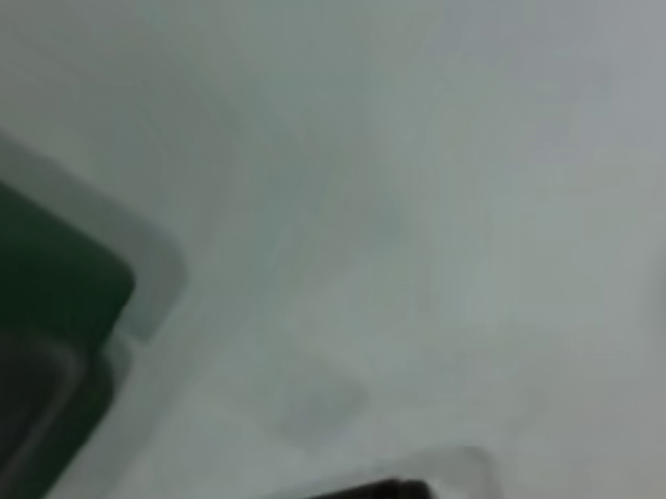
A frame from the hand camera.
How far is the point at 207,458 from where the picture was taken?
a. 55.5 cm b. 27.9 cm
b
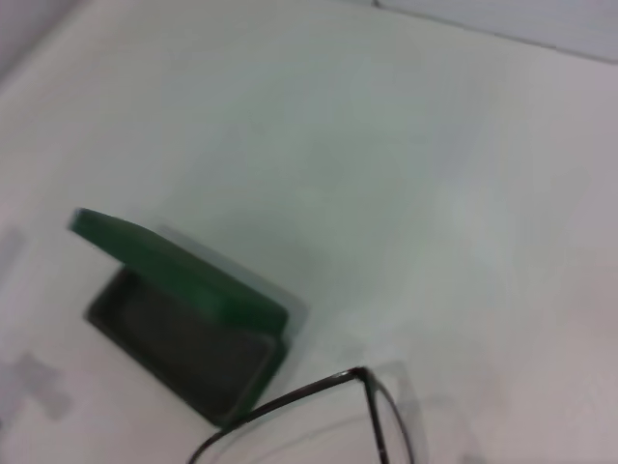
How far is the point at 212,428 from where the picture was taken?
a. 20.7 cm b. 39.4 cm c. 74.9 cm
b
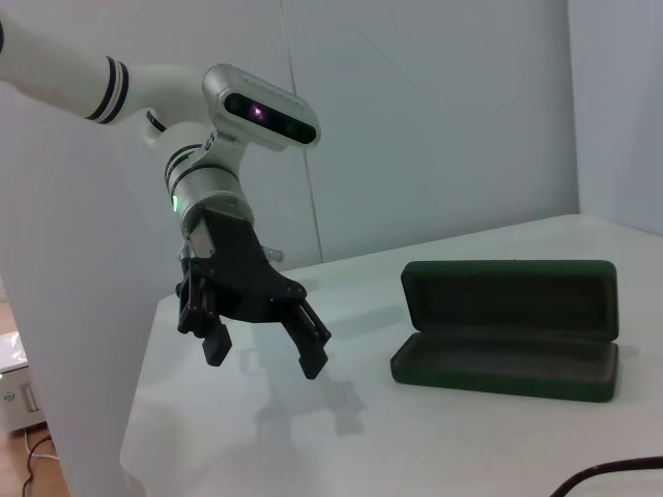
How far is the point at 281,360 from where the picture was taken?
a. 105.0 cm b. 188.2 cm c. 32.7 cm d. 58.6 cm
d
